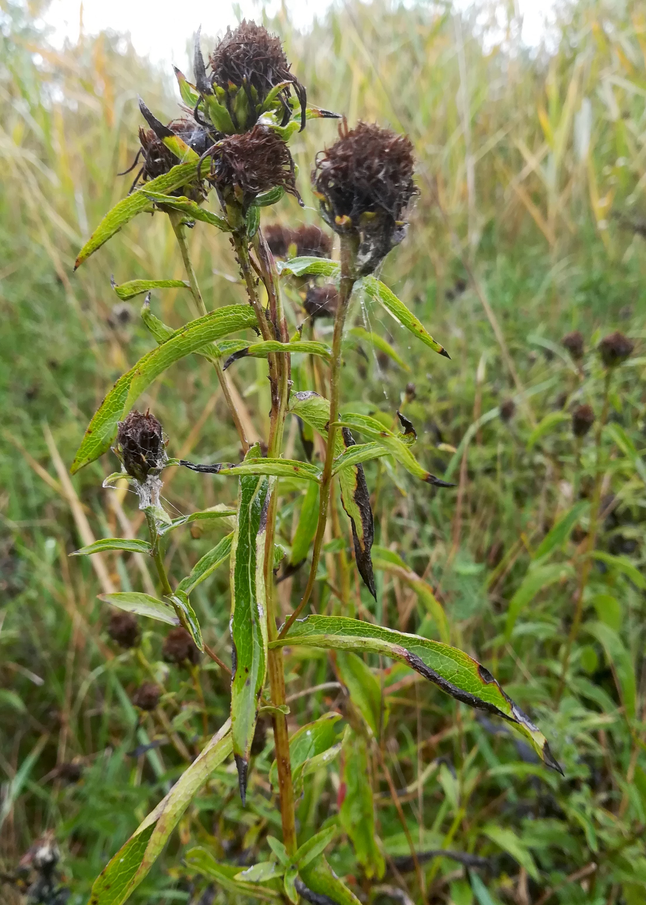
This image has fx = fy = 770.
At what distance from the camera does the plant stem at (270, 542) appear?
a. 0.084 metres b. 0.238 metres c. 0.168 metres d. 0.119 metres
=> c.
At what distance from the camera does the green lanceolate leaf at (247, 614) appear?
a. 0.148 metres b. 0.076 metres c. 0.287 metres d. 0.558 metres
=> a.
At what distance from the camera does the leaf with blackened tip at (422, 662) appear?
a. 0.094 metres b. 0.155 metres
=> b.
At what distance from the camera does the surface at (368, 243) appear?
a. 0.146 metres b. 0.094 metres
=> a.
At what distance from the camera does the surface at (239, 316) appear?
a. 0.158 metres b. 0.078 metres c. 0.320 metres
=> a.
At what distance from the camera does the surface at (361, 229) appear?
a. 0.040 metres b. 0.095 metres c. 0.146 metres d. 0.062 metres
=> c.
